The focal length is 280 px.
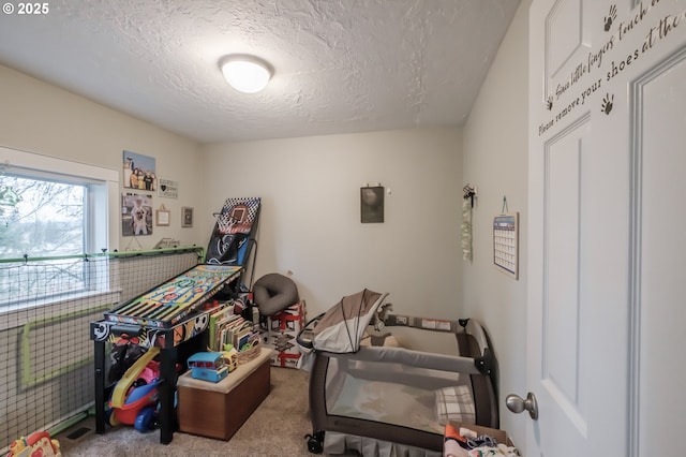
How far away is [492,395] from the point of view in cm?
149

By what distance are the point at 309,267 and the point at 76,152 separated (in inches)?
83.5

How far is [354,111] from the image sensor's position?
2.35 meters

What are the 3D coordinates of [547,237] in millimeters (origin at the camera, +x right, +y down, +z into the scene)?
(518, 23, 704)

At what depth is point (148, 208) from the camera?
103 inches

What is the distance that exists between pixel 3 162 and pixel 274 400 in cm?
244

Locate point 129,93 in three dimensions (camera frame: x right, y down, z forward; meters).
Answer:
(-1.57, -0.99, 2.03)

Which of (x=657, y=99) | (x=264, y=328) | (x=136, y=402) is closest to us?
(x=657, y=99)

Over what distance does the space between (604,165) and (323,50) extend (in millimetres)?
1507

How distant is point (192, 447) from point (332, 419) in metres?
0.93

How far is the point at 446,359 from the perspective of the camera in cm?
153

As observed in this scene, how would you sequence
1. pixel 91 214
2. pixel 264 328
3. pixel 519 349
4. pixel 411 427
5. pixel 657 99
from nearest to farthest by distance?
pixel 657 99, pixel 519 349, pixel 411 427, pixel 91 214, pixel 264 328

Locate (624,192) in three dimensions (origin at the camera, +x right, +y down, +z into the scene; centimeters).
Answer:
(44, -6, 43)

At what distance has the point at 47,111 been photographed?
1888mm

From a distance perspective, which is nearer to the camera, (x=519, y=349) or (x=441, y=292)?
(x=519, y=349)

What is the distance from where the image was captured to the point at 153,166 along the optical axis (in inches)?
105

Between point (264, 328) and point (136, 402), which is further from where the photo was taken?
point (264, 328)

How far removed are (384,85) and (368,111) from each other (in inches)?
16.7

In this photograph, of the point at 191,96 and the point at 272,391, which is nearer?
the point at 191,96

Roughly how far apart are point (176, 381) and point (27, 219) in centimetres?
149

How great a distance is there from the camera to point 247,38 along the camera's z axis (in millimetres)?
1448

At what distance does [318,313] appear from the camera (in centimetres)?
297

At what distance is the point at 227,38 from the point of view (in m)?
1.45
